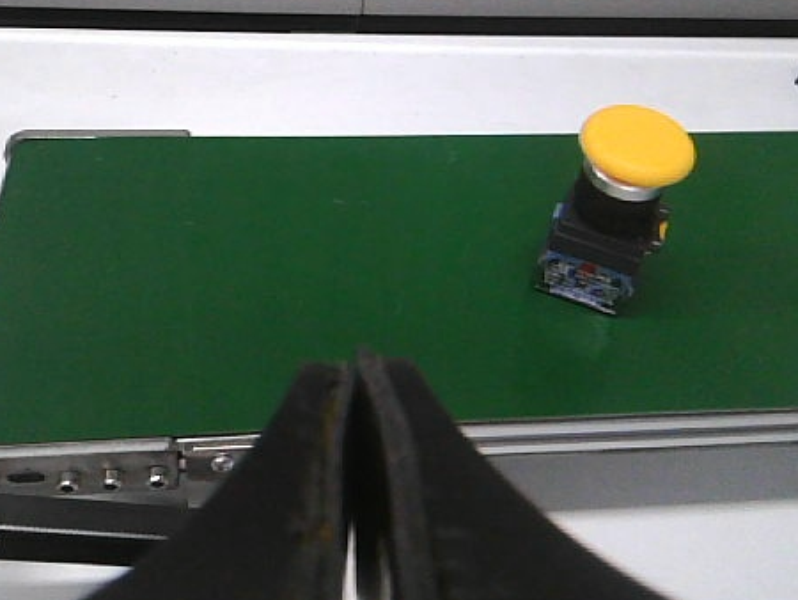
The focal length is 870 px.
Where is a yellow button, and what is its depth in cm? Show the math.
Position in the image: (633, 142)
Endpoints: (584, 128), (691, 163)
Apparent size = √((691 - 584)² + (163 - 128)²) = 113 px
True size ≈ 3.7 cm
Distance from the camera = focal length × true size / apparent size = 870 × 3.7 / 113 = 28.5 cm
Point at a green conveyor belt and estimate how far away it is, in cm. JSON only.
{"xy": [164, 274], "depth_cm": 33.8}
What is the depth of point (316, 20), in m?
0.574
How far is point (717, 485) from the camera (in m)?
0.367
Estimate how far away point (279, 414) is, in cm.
9.7
